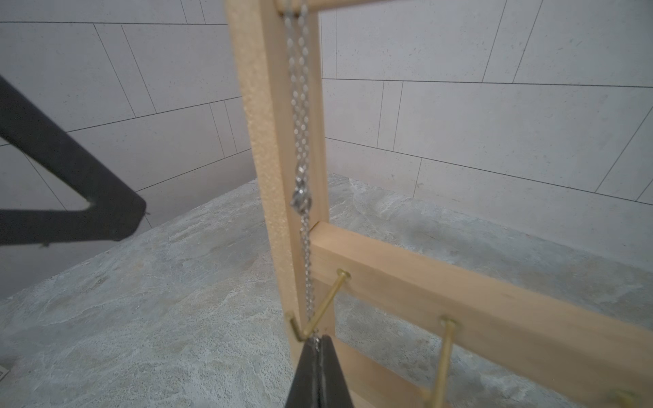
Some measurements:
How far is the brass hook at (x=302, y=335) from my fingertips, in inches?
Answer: approximately 0.6 in
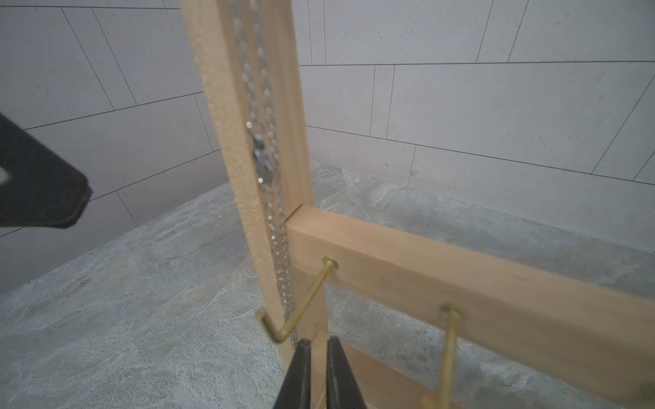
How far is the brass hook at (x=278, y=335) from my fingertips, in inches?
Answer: approximately 1.5 in
